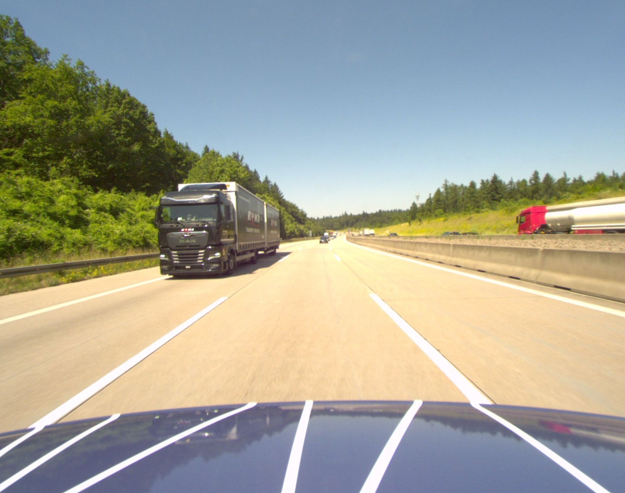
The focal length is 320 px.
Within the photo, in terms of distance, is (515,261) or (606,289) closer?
(606,289)

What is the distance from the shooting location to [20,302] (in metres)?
9.05

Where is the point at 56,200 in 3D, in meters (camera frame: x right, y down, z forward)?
(-16.08, -2.90, 19.90)

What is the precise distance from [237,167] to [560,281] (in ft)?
137

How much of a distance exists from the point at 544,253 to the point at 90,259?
18.8 metres

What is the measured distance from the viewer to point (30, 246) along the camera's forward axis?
14876mm

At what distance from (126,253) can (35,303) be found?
45.5 feet

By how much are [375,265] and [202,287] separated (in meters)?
9.44

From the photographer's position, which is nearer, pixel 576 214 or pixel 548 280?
pixel 548 280

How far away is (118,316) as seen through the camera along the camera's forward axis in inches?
281

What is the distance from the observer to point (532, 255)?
9.57 meters

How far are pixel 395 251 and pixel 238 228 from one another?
1585 centimetres

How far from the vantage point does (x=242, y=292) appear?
9778mm

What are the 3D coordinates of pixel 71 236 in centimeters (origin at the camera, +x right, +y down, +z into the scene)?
(-1411, -58, 1865)

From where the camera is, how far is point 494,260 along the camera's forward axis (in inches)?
458

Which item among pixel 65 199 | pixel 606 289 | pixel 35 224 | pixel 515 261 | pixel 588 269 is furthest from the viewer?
pixel 65 199

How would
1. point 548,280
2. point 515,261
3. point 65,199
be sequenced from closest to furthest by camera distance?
1. point 548,280
2. point 515,261
3. point 65,199

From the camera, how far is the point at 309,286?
34.5 feet

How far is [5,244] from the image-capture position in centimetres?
1374

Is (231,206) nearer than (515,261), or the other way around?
(515,261)

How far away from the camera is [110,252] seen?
2013 centimetres

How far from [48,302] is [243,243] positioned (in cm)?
776

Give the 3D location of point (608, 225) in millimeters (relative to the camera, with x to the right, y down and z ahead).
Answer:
(19662, -1441, 21609)
